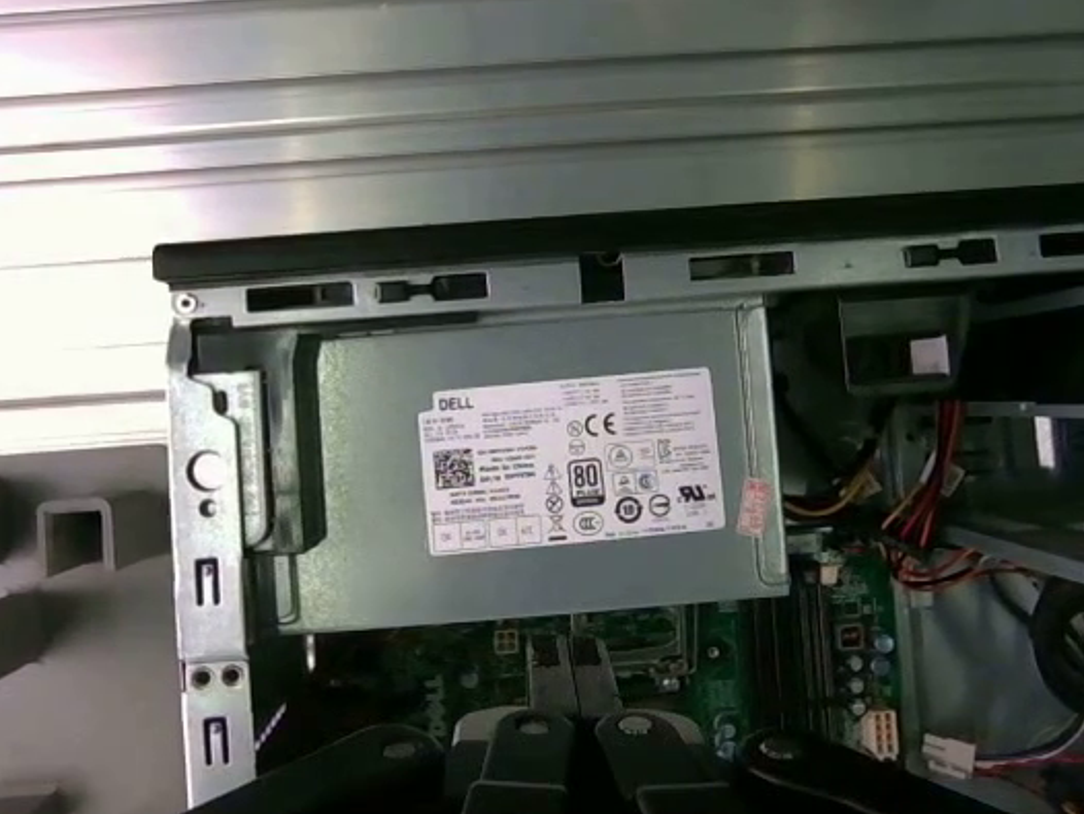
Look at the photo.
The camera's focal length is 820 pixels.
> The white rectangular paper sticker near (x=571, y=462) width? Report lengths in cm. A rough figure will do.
4 cm
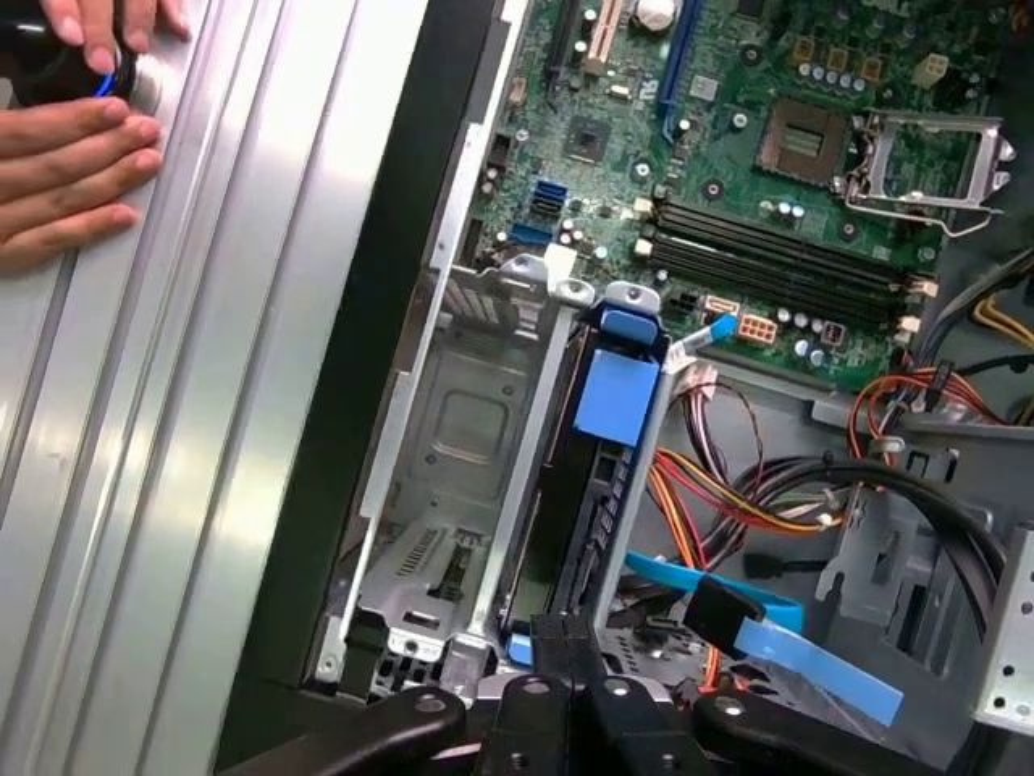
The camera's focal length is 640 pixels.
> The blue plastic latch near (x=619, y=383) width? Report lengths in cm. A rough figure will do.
2 cm
